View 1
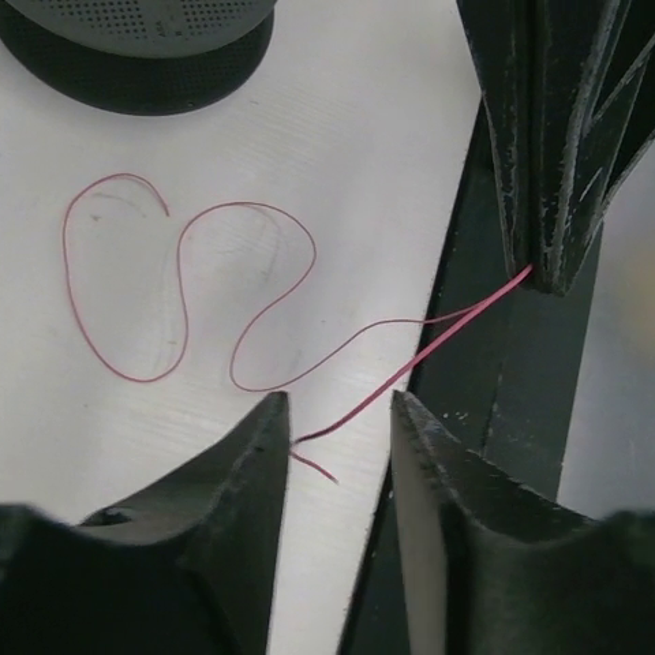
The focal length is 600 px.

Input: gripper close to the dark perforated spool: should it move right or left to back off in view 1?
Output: right
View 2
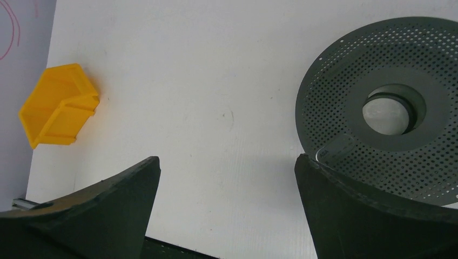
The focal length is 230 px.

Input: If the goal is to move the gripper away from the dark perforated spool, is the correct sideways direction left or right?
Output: left
